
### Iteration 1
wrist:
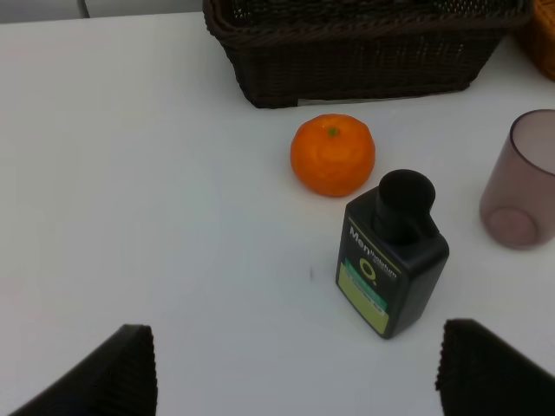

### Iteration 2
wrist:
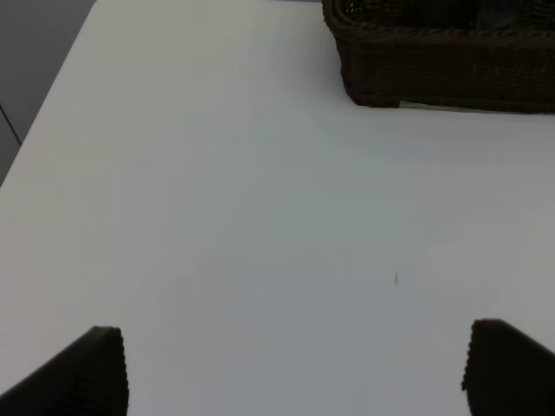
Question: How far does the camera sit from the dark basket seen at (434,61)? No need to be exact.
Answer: 468 mm.

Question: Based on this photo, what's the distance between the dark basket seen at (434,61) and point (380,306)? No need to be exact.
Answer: 224 mm.

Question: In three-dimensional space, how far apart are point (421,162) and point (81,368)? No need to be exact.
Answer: 426 mm.

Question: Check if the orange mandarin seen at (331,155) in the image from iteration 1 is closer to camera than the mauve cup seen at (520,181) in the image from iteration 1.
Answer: No.

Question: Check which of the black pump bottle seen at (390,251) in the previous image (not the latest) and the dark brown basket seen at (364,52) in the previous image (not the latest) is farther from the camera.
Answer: The dark brown basket.

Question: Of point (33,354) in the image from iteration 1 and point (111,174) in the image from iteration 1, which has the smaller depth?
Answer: Point (33,354) in the image from iteration 1.

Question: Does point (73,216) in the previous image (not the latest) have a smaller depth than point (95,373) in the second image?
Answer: No.

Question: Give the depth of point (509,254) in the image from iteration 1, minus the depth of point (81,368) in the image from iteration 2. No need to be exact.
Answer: 335 mm.

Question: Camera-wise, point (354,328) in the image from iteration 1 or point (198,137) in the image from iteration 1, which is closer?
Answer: Point (354,328) in the image from iteration 1.

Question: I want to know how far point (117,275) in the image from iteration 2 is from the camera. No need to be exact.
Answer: 414 mm.

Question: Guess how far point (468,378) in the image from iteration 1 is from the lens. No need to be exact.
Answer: 106 mm.

